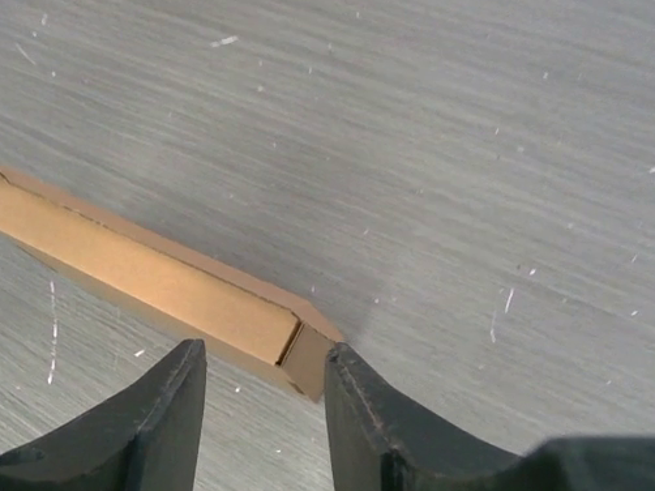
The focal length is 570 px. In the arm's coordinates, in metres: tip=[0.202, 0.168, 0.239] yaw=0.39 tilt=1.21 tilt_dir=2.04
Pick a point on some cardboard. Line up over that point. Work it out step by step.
Cardboard: pixel (196, 297)
Where the gripper would land: (341, 428)
Gap right in the image: about -0.054 m
Gap up in the image: about 0.050 m
Image right, in the arm's axes = (cos(yaw), sin(yaw)) = (cos(0.39), sin(0.39)) = (0.925, 0.380)
Image up, in the arm's axes = (-sin(yaw), cos(yaw)) = (-0.380, 0.925)
Move = gap right * image right + gap up * image up = -0.054 * (0.925, 0.380) + 0.050 * (-0.380, 0.925) = (-0.069, 0.026) m
Target = tip + move = (0.202, 0.168) + (-0.069, 0.026) = (0.133, 0.194) m
Length of the move = sqrt((-0.069)^2 + 0.026^2) = 0.074 m
Lined up before moving (within 0.02 m)? 0.074 >= 0.02, so no
